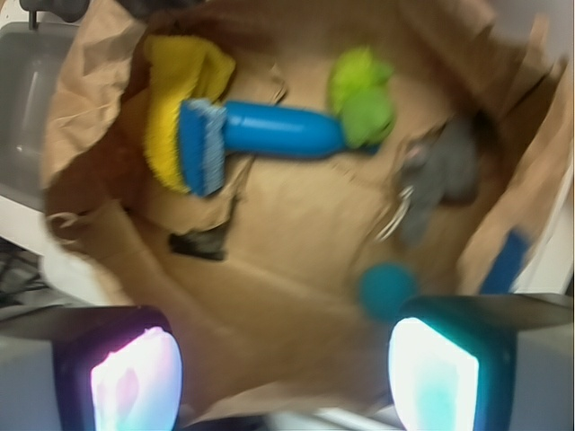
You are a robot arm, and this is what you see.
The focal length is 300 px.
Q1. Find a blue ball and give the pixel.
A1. [387, 289]

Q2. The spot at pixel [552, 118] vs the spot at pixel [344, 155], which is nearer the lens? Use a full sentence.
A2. The spot at pixel [552, 118] and the spot at pixel [344, 155] differ in depth, and the closer of them is the spot at pixel [552, 118].

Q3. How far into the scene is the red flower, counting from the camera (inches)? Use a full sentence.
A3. This image doesn't seem to have a red flower in it.

